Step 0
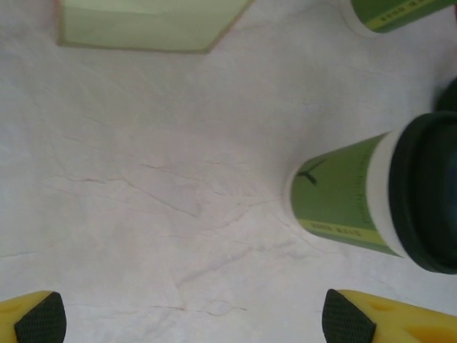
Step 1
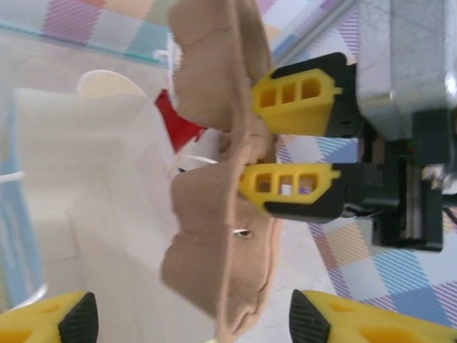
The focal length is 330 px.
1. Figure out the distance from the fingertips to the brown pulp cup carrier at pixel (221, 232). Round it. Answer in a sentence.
Distance is 5 cm.
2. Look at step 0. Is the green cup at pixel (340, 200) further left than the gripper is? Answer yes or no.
No.
